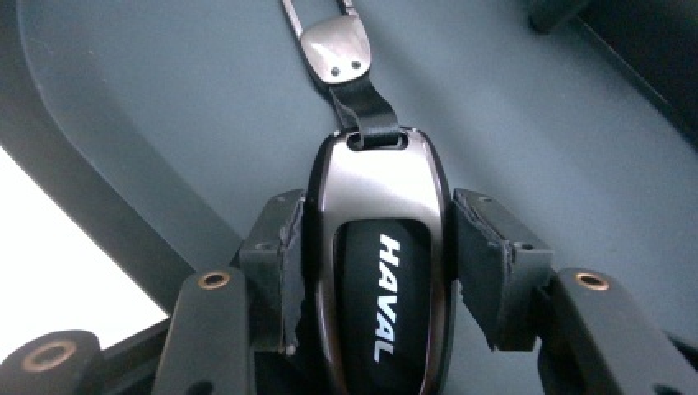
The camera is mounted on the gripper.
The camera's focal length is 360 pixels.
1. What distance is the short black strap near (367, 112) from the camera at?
The z-distance from the camera to the short black strap near (367, 112) is 9.0 centimeters.
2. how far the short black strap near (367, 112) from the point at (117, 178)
In the real scene, the short black strap near (367, 112) and the point at (117, 178) are separated by 8.3 centimeters, point to point.
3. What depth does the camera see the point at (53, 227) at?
Seen from the camera, the point at (53, 227) lies at a depth of 11.1 centimeters.
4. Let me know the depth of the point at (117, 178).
The scene depth at the point at (117, 178) is 11.3 centimeters.
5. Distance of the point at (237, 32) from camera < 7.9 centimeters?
no
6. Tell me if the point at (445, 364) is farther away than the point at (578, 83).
no
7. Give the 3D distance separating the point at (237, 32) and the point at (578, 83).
The segment joining the point at (237, 32) and the point at (578, 83) has a length of 11.7 centimeters.
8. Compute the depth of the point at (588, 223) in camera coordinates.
Seen from the camera, the point at (588, 223) lies at a depth of 11.9 centimeters.
